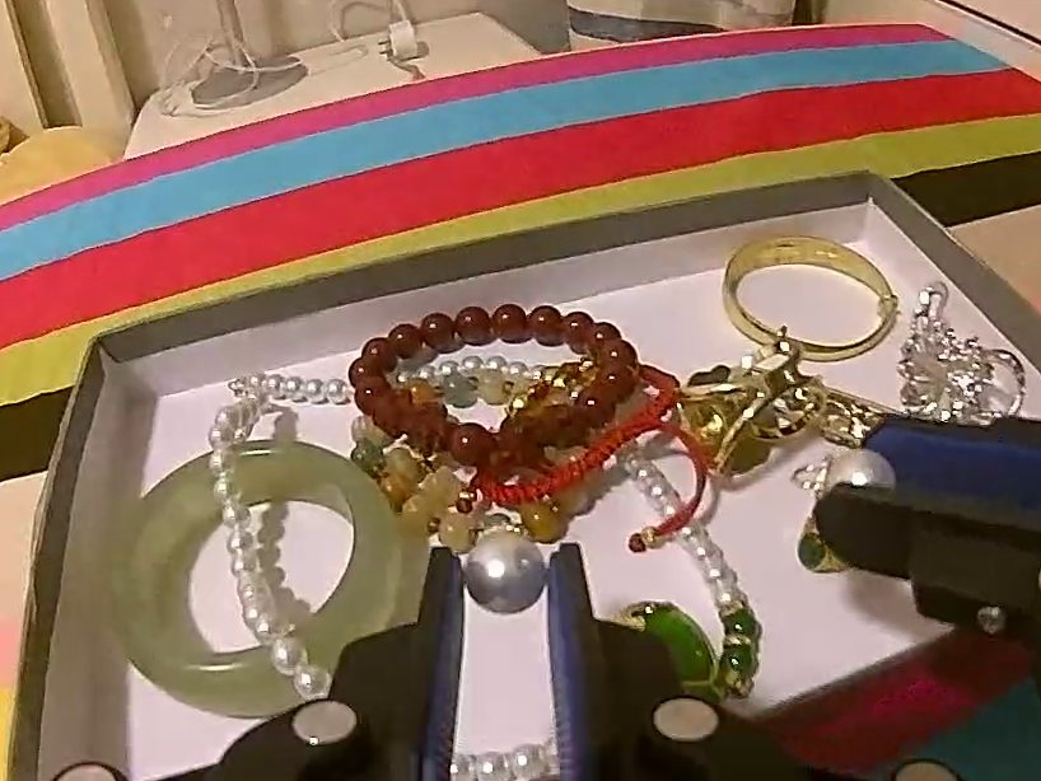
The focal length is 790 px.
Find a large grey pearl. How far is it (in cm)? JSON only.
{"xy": [504, 573], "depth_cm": 12.4}
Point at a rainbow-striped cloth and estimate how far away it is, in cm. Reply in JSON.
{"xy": [384, 165], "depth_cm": 37.9}
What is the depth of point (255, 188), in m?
0.376
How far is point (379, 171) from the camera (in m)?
0.374
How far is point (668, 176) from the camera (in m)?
0.346
